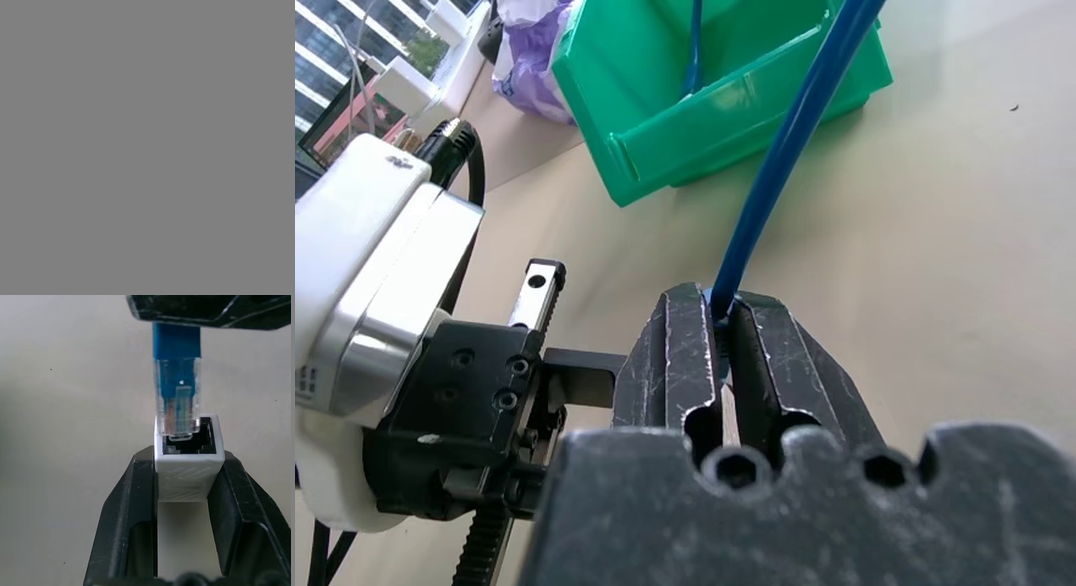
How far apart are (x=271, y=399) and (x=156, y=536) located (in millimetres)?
93

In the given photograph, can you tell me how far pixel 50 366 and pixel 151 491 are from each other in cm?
10.5

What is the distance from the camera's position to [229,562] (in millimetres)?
66

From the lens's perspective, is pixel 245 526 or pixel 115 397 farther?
pixel 115 397

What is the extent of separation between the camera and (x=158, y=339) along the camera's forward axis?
0.061 metres

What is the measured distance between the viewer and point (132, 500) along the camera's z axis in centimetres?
6.5

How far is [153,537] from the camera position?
0.062 metres

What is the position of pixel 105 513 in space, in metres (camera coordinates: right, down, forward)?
(-0.011, 0.020, 0.066)

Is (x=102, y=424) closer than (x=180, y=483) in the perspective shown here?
No

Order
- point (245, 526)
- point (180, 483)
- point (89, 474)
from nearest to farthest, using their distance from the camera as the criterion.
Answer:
1. point (245, 526)
2. point (180, 483)
3. point (89, 474)

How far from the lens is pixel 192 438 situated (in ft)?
0.248

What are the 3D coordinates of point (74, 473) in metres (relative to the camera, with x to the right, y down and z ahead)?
(-0.032, 0.015, 0.109)

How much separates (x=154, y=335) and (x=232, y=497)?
0.048 meters

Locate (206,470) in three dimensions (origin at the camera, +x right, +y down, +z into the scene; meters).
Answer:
(0.019, 0.009, 0.074)

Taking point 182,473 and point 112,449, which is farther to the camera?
point 112,449

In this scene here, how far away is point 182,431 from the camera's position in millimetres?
70

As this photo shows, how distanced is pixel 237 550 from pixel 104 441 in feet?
0.245

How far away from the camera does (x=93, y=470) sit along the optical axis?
0.359 ft

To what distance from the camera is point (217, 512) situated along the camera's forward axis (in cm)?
7.5

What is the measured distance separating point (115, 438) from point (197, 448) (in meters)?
0.051

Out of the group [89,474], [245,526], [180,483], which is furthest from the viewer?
[89,474]

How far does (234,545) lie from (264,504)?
0.045 ft

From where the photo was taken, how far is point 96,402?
0.410ft
